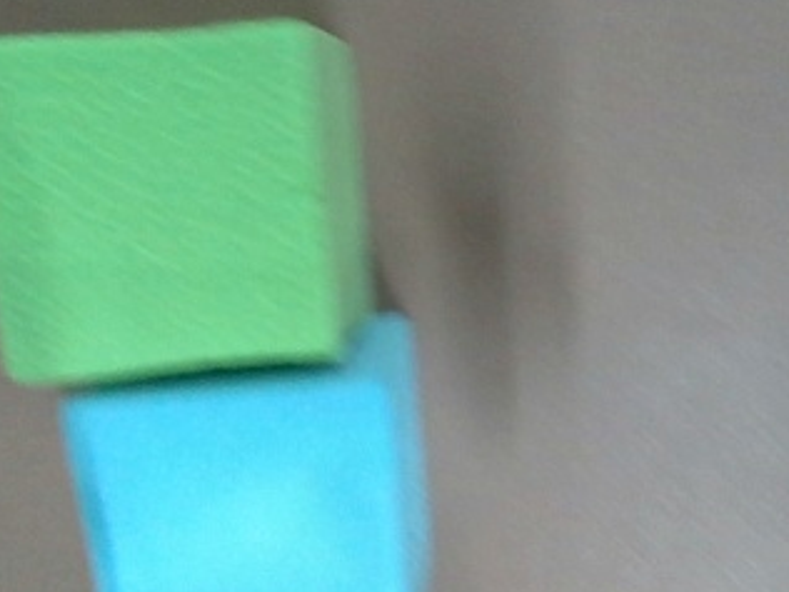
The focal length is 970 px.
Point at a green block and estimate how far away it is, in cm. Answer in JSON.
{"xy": [166, 181], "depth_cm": 16.2}
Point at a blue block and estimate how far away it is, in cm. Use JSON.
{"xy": [253, 508], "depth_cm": 17.7}
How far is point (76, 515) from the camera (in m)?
0.243
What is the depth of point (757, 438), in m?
0.234
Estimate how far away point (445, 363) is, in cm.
23.1
